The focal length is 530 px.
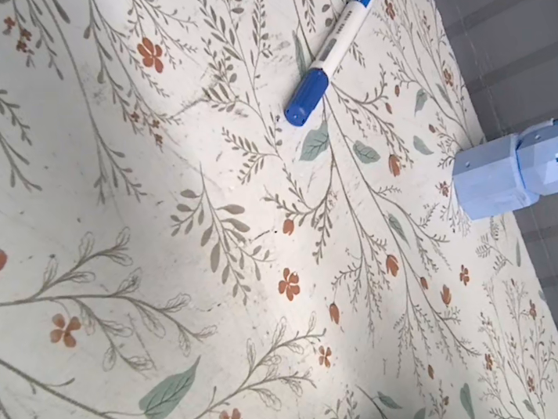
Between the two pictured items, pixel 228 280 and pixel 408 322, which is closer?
pixel 228 280

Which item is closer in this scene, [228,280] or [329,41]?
[228,280]

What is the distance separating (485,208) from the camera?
452 mm

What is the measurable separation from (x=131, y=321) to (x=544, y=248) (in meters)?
0.504

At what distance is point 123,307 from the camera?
218 mm

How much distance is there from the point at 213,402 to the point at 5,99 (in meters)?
0.143

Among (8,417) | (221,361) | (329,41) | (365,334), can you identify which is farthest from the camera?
(329,41)

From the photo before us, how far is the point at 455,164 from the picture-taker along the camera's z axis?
1.526 feet

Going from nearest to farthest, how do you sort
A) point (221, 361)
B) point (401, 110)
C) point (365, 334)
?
1. point (221, 361)
2. point (365, 334)
3. point (401, 110)

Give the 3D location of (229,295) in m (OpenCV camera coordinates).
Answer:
(-0.024, 0.041, 0.258)

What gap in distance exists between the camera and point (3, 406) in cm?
17.8

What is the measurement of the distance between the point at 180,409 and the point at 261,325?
6.1 centimetres

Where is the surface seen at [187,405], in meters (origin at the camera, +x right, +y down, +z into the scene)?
(-0.040, 0.082, 0.227)

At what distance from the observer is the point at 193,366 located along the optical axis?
0.764 ft

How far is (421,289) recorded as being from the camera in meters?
0.384

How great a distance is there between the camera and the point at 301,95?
31.8 centimetres

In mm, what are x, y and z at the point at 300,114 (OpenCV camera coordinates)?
(14, -49, 314)

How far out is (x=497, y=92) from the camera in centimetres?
54.3

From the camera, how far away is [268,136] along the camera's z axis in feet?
1.001

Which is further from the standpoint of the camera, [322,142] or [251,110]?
[322,142]

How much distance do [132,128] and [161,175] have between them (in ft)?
0.074

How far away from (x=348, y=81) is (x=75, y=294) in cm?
24.2

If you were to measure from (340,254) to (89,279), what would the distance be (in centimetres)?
16.2
